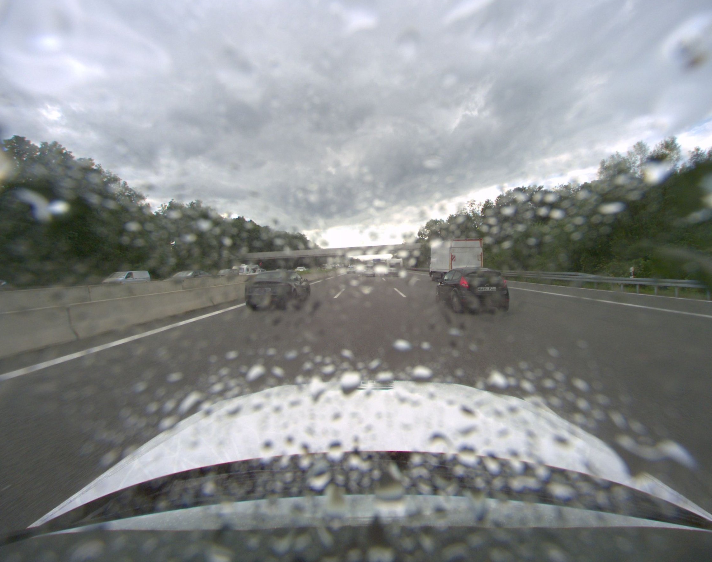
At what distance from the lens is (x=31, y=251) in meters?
39.1

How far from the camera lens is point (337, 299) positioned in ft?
46.6

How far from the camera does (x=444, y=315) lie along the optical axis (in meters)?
9.27

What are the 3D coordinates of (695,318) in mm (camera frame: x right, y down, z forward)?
(9022, 968, 7987)

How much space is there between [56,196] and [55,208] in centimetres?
162

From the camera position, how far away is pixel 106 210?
55348mm

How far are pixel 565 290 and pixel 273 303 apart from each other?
15.5 metres

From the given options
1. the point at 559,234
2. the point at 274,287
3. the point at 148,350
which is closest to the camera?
the point at 148,350

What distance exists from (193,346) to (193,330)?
6.05ft

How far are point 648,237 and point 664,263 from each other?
6822 millimetres

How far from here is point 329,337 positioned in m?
6.71

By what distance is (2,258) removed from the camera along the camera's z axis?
4038 centimetres

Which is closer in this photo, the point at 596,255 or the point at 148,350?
the point at 148,350

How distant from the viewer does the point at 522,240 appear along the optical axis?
3221cm

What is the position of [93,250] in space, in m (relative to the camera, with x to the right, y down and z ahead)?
(-37.94, -4.51, 45.56)

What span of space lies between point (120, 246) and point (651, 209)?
78650 mm

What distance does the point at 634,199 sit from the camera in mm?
20021

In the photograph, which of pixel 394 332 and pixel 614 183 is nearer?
pixel 394 332

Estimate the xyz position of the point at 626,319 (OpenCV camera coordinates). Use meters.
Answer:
(6.97, 0.98, 7.79)

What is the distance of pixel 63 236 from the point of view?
41.1 m

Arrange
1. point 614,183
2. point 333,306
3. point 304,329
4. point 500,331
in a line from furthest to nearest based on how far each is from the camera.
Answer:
1. point 614,183
2. point 333,306
3. point 304,329
4. point 500,331

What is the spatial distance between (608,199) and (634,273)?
10.7 metres

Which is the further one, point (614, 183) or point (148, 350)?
point (614, 183)
